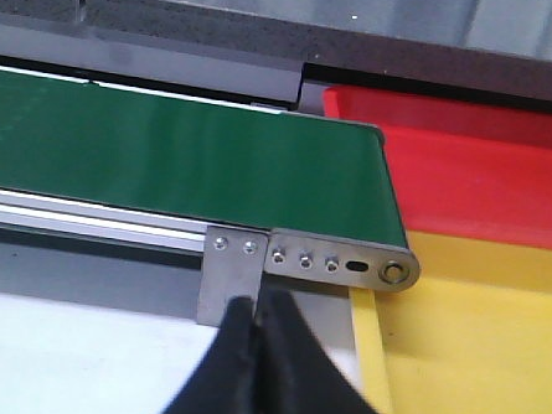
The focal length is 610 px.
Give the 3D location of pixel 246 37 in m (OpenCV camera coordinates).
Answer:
(-0.029, -0.164, 0.583)

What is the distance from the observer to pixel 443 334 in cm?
37.6

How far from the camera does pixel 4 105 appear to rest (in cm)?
39.2

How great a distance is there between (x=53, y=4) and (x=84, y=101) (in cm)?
21.6

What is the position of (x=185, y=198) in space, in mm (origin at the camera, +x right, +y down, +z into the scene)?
(-50, -4, 333)

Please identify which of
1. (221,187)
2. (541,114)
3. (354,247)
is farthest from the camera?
(541,114)

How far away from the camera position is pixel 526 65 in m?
0.584

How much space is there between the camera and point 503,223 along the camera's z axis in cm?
50.4

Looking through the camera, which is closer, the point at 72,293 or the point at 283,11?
the point at 72,293

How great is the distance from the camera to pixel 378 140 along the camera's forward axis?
43.7cm

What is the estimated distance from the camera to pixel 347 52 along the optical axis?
0.586 meters

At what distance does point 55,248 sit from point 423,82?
0.402m

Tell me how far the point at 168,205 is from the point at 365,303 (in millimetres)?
121

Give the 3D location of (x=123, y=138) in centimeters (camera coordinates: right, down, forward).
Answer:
(-9.6, -4.3, 38.1)

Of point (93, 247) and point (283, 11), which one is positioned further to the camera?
point (283, 11)

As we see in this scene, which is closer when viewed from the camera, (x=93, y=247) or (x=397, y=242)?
(x=397, y=242)

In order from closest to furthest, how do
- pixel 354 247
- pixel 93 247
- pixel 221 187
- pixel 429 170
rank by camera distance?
1. pixel 354 247
2. pixel 221 187
3. pixel 93 247
4. pixel 429 170

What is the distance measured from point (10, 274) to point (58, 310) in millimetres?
44

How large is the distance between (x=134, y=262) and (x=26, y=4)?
334 millimetres

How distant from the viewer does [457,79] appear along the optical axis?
0.595 m

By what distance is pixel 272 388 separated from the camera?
88 mm

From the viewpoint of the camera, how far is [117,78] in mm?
632

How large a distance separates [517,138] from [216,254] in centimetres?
42.4
